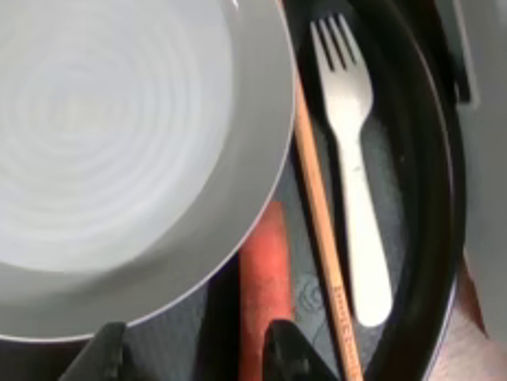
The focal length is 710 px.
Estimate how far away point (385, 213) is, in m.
0.362
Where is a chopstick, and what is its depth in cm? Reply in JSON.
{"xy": [342, 320], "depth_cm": 35.6}
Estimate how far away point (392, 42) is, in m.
0.336
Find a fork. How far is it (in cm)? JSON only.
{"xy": [346, 86], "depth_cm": 32.8}
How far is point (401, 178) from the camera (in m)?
0.362
